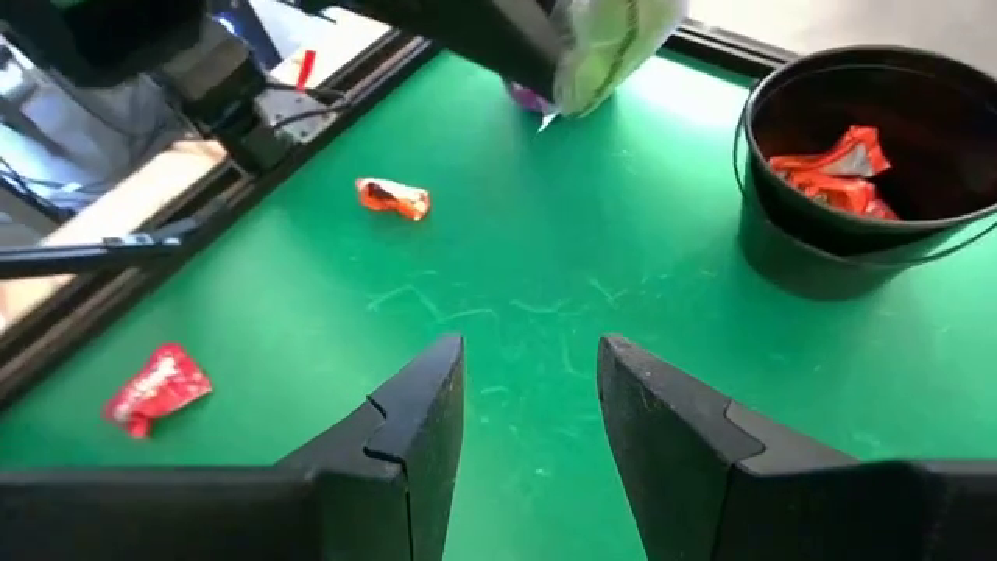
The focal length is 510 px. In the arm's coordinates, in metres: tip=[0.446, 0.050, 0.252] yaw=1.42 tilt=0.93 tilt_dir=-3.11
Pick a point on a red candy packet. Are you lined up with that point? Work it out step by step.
Red candy packet: at (172, 382)
Spot straight below the gripper: (610, 509)
Gap right in the picture ≈ -0.345 m
Gap up in the picture ≈ 0.102 m
Picture right, in the arm's axes = (cos(yaw), sin(yaw)) = (cos(1.42), sin(1.42)) = (0.150, 0.989)
Picture up, in the arm's axes = (-sin(yaw), cos(yaw)) = (-0.989, 0.150)
Move = gap right · picture right + gap up · picture up = -0.345 · (0.150, 0.989) + 0.102 · (-0.989, 0.150) = (-0.153, -0.326) m
Target = tip + move = (0.446, 0.050) + (-0.153, -0.326) = (0.293, -0.276) m
Length of the move = √((-0.153)² + (-0.326)²) = 0.360 m
Lined up (within 0.02 m)? 0.360 ≥ 0.02, so no
